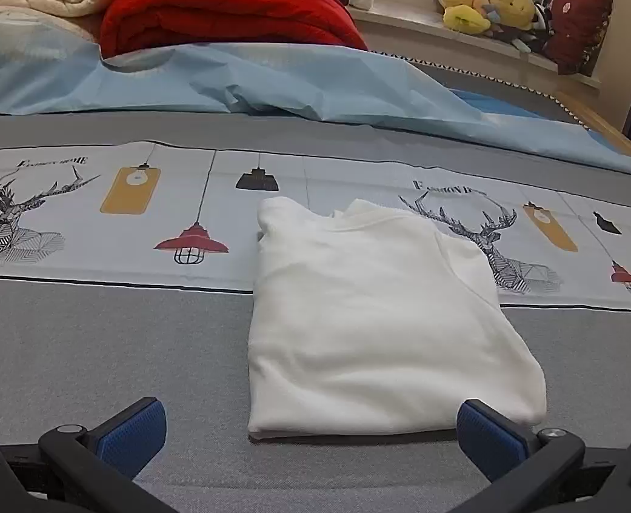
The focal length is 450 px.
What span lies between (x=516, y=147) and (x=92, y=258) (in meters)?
0.839

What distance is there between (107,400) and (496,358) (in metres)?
0.317

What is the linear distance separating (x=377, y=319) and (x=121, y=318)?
0.746ft

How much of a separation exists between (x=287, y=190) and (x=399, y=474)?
1.314 feet

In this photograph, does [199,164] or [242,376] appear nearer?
[242,376]

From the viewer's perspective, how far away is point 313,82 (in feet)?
2.718

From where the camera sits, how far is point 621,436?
33.8 cm

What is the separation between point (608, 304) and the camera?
0.503m

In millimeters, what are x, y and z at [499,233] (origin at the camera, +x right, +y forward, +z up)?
(257, 593, 36)

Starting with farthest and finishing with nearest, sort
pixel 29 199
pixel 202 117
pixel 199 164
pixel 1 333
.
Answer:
pixel 202 117 > pixel 199 164 > pixel 29 199 > pixel 1 333

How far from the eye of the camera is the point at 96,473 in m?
0.072

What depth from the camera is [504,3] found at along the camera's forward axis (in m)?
1.296

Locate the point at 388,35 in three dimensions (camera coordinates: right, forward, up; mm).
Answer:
(230, 1309, 710)

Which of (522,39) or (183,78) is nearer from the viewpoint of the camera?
(183,78)

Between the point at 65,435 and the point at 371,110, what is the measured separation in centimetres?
81.5

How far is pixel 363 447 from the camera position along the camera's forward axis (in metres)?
0.312

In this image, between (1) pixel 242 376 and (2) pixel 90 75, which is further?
(2) pixel 90 75

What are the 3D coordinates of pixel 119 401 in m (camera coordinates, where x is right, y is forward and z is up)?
(-0.153, 0.312, -0.109)

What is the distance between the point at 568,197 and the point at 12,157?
0.967m

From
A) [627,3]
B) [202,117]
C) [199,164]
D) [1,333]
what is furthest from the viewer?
[627,3]

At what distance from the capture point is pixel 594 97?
139.0 centimetres

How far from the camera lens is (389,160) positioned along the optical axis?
2.373ft

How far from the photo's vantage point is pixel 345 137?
769mm
